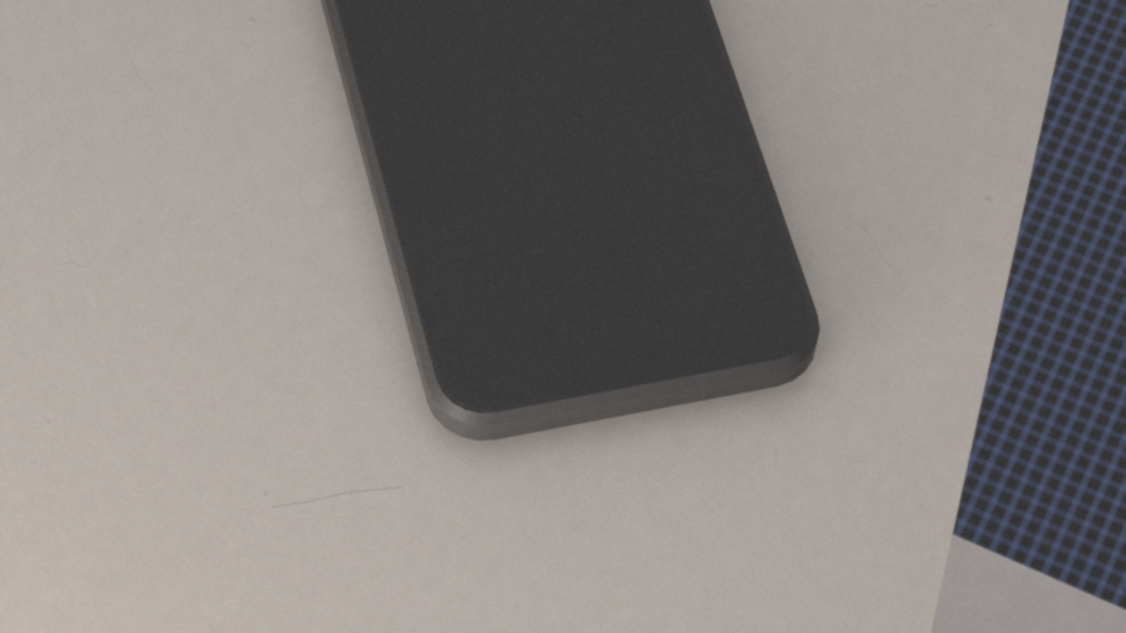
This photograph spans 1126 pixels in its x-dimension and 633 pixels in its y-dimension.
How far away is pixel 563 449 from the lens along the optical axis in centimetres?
53.6

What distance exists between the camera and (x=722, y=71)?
570 millimetres

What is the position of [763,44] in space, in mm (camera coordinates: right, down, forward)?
(37, -50, 584)

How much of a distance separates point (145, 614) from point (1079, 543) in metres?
1.70

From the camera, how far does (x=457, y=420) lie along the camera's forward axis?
531 millimetres

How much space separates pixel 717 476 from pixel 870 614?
0.04m

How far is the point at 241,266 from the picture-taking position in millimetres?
552

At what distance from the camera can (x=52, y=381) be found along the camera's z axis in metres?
0.54

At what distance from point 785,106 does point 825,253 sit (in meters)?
0.03

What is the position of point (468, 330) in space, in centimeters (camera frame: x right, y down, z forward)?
(-1.6, 0.2, 53.8)

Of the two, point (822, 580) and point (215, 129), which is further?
point (215, 129)

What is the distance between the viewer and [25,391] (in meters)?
0.54

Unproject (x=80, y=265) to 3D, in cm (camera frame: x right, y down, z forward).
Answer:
(-8.3, -0.9, 55.0)

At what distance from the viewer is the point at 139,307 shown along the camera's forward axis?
54.6cm

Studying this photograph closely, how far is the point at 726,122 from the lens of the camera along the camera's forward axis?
22.21 inches

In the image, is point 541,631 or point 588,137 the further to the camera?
point 588,137

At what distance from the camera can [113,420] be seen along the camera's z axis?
21.03 inches

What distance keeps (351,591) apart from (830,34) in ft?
0.47

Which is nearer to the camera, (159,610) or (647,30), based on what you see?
(159,610)

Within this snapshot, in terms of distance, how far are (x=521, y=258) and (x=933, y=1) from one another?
0.10 metres

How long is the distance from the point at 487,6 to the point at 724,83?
0.04 meters
